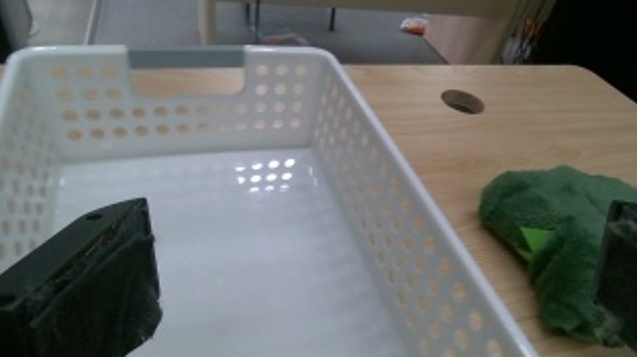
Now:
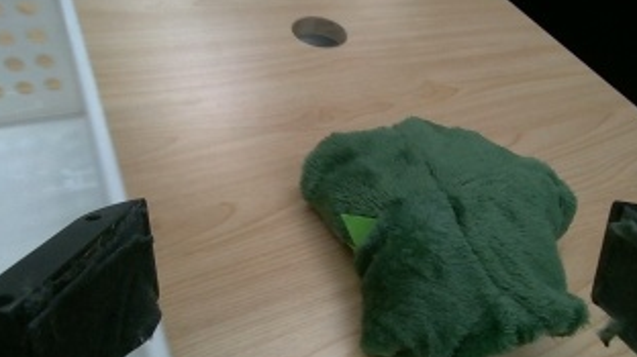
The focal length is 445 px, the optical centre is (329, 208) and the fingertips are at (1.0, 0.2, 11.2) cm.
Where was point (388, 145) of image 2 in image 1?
[554, 181]
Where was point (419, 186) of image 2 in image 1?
[584, 210]
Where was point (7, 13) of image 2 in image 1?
[289, 73]
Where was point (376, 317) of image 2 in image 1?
[560, 298]
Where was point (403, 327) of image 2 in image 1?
[585, 305]
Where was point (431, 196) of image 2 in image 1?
[595, 217]
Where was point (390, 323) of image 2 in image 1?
[574, 302]
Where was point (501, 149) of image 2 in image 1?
out of view
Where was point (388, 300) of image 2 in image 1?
[570, 287]
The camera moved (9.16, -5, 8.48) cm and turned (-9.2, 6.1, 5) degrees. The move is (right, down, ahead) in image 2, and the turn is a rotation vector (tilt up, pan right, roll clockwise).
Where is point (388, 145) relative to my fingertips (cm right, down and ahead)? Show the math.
Same point in image 1: (554, 181)
Lens distortion: small
Corrected for the turn = (554, 181) rotated by (9.2, -6.1, -5) degrees = (496, 94)
Shift in x = 496 − 388 = 108 px
Pixels from centre = 496 − 329 = 167 px
Depth = (focal length × move right − pixels from centre × move ahead) ÷ shift = (445 × 9.16 − 167 × 8.48) ÷ 108 = (4076.2 − 1416.16) ÷ 108 = 2660.04 ÷ 108 = 24.6 cm
Right of the camera = (x − centre x) × depth ÷ focal length = (388 − 329) × 24.6 ÷ 445 = 3.3 cm
Down from the camera = (y − centre y) × depth ÷ focal length = (145 − 208) × 24.6 ÷ 445 = -3.5 cm
From the fingertips = (right, down, depth) − fingertips = (3.3, -3.5, 24.6) − (1.0, 0.2, 11.2) = (2.3, -3.7, 13.4) cm
If I closed now, would that point be between the fingertips? no
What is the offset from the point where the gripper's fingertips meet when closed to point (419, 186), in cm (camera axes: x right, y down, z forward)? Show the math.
Same point in image 1: (584, 210)
Lens distortion: small
Corrected for the turn = (584, 210) rotated by (9.2, -6.1, -5) degrees = (524, 120)
Shift in x = 524 − 419 = 105 px
Pixels from centre = 524 − 329 = 195 px
Depth = (focal length × move right − pixels from centre × move ahead) ÷ shift = (445 × 9.16 − 195 × 8.48) ÷ 105 = (4076.2 − 1653.6) ÷ 105 = 2422.6 ÷ 105 = 23.1 cm
Right of the camera = (x − centre x) × depth ÷ focal length = (419 − 329) × 23.1 ÷ 445 = 4.7 cm
Down from the camera = (y − centre y) × depth ÷ focal length = (186 − 208) × 23.1 ÷ 445 = -1.1 cm
From the fingertips = (right, down, depth) − fingertips = (4.7, -1.1, 23.1) − (1.0, 0.2, 11.2) = (3.7, -1.3, 11.9) cm
If I closed now, would that point be between the fingertips? no
